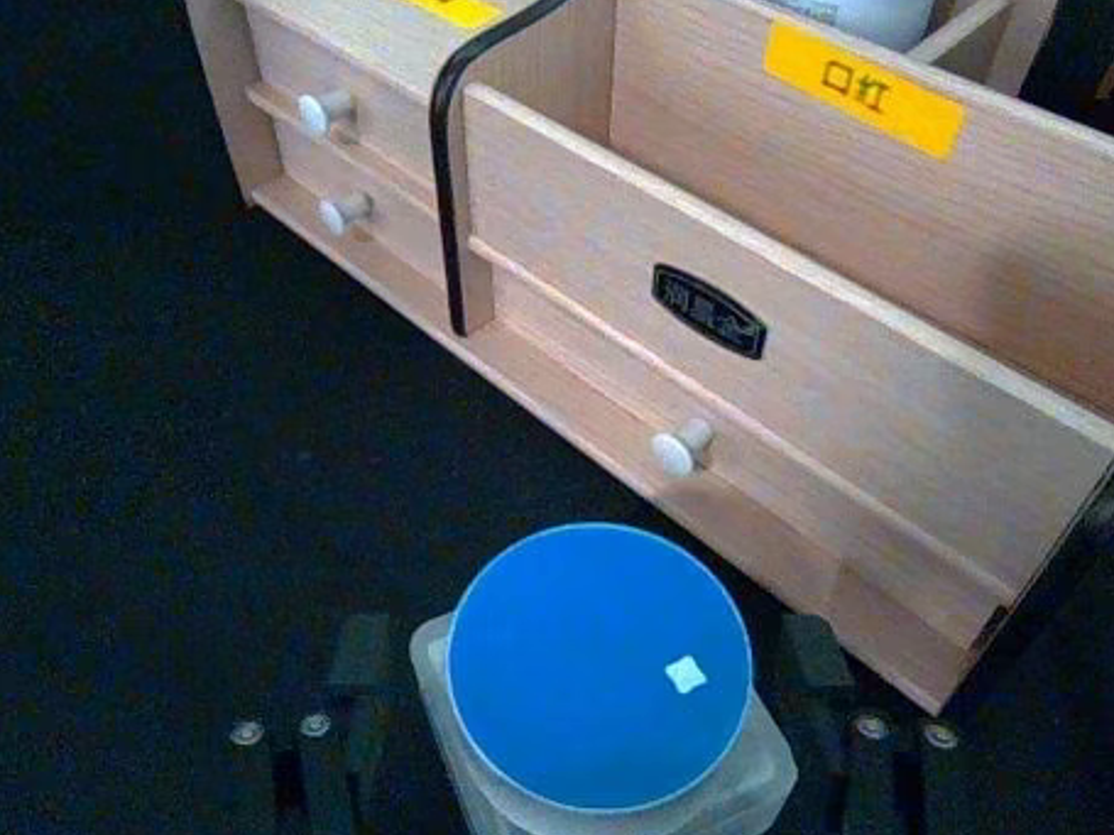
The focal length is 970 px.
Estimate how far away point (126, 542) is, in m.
0.251
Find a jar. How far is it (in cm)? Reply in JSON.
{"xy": [598, 686], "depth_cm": 16.5}
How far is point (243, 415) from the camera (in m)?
0.279
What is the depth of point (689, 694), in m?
0.163
